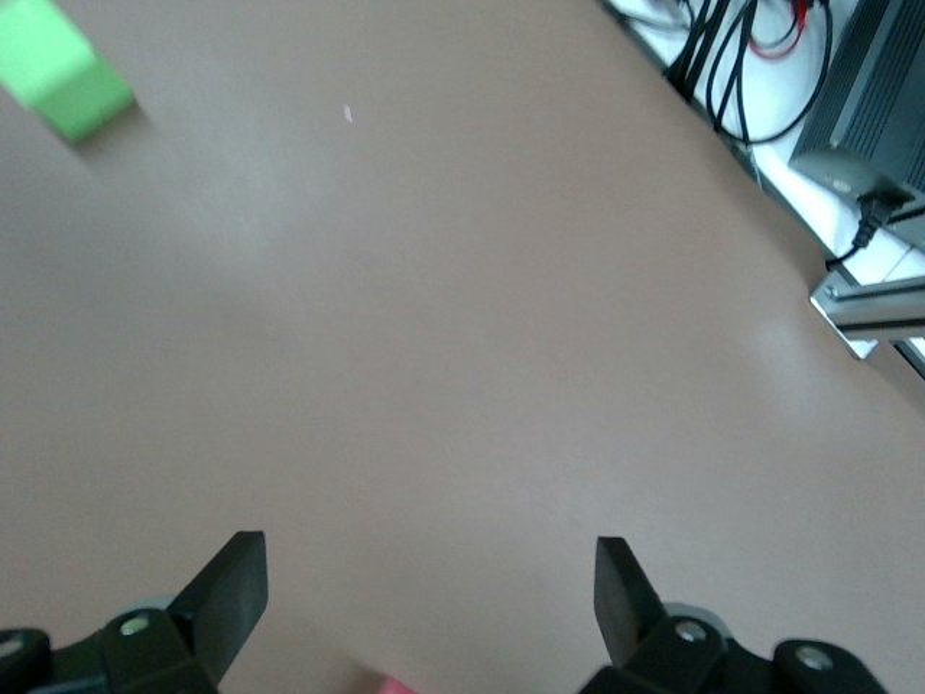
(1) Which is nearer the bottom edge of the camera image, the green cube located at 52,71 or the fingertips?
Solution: The fingertips
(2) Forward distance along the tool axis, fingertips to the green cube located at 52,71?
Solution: Around 9.0 inches
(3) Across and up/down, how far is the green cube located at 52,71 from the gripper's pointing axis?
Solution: Left 10.6 inches, up 9.1 inches
